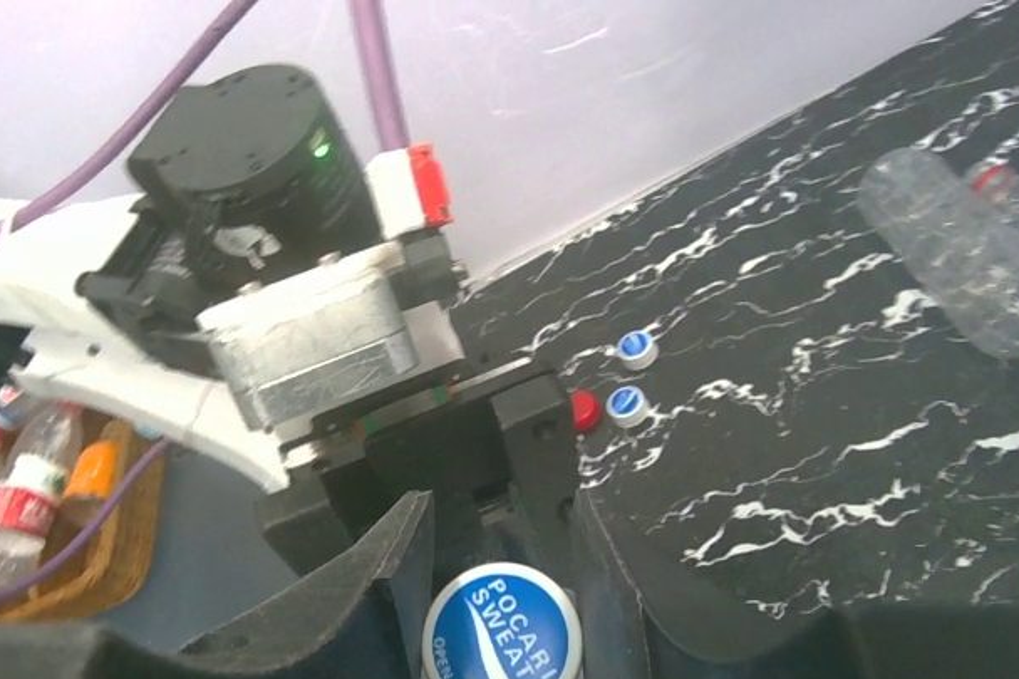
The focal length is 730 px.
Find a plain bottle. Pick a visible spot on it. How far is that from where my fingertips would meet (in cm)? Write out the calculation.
Where the fingertips would meet: pixel (504, 503), depth ≈ 14.9 cm
Plain bottle: pixel (12, 537), depth ≈ 72.6 cm
Forward = object depth - fingertip depth = 72.6 - 14.9 = 57.7 cm
Right of the fingertips ≈ -50.4 cm
Down from the fingertips ≈ 11.0 cm
Straight-line distance = √(forward² + right² + down²) = √(57.7² + (-50.4)² + 11.0²) = 77.4 cm
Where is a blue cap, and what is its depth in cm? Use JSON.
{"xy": [500, 624], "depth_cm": 12.9}
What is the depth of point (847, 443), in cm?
49.6
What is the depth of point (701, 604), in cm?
8.5
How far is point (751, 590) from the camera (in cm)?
47.5
